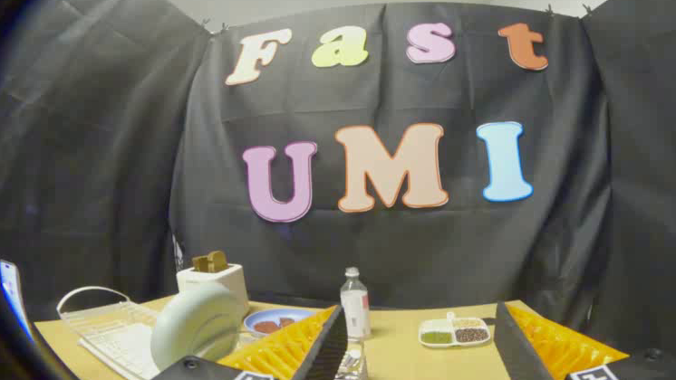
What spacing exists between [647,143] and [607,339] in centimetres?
77.4

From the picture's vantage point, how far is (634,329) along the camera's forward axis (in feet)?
1.441

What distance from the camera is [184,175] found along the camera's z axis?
1.143m

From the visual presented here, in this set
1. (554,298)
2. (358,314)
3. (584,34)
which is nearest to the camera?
(358,314)

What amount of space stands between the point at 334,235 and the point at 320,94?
1.948ft

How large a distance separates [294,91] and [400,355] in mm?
1055

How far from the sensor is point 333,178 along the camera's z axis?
101.6cm

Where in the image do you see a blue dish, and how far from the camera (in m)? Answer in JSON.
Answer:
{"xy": [272, 322], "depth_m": 0.696}

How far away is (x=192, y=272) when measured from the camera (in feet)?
2.225

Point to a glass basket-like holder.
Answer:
(348, 379)

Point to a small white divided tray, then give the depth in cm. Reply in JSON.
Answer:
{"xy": [455, 333], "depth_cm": 52.3}

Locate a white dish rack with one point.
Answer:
(113, 331)

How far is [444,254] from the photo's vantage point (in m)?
0.865

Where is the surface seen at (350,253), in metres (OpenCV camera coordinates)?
(0.034, 0.243, 0.976)

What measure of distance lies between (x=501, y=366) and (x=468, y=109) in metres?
0.898

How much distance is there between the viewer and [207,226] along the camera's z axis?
3.640ft

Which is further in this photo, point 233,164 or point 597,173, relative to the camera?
point 233,164

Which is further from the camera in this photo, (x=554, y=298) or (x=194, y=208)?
(x=194, y=208)

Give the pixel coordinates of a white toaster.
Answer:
[211, 280]

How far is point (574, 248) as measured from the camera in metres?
0.678

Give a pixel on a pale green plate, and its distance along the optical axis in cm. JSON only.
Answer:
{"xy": [196, 325], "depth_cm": 28.7}

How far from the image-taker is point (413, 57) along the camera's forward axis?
101.0 cm

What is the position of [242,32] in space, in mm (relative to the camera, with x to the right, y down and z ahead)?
(-550, -877, 1237)
